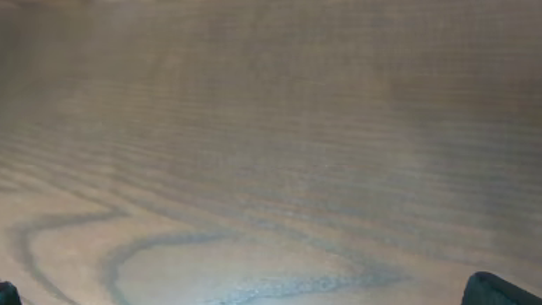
The point at (x=256, y=185) is at a depth of 30 cm.
Along the camera's viewing axis, the point at (x=531, y=146) is 25 cm out.
In this image, the depth of the point at (x=458, y=221) is roughly 25 cm.
The direct distance between the point at (x=458, y=221) and the point at (x=440, y=97) works out to 7 cm.
